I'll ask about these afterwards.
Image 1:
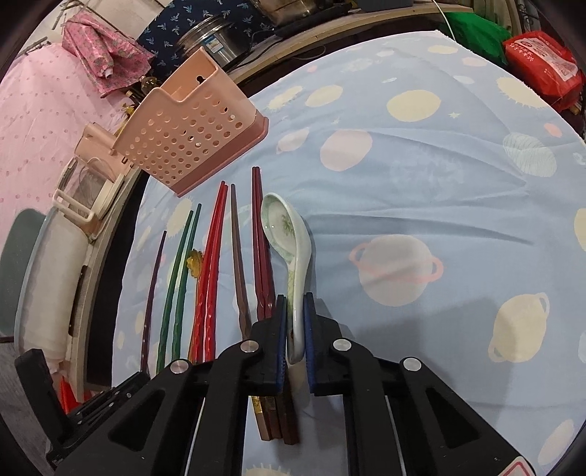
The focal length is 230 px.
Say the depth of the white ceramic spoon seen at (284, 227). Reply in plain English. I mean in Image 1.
Close to 15.8 cm.

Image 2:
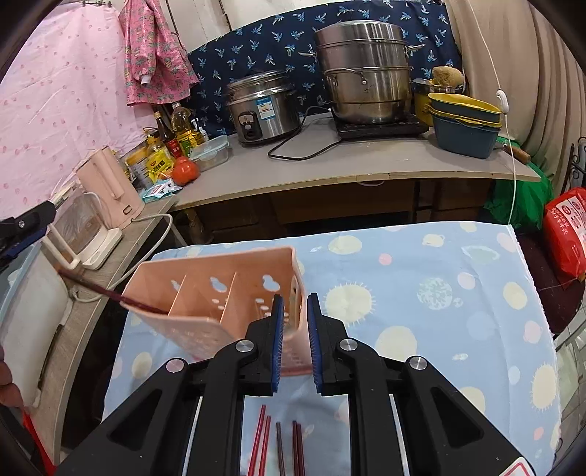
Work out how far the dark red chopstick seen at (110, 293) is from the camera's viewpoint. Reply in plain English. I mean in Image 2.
About 16.8 cm from the camera.

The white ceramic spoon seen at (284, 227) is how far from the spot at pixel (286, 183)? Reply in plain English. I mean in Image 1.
I get 5.3 cm.

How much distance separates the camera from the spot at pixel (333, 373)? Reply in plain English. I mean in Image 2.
Maybe 6.6 cm.

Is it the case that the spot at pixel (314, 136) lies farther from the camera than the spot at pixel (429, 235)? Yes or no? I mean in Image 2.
Yes.

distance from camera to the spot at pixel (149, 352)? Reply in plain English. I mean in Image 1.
It's roughly 20.5 cm from the lens.

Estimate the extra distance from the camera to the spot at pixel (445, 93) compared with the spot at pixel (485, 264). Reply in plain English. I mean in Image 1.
Looks like 5.4 cm.

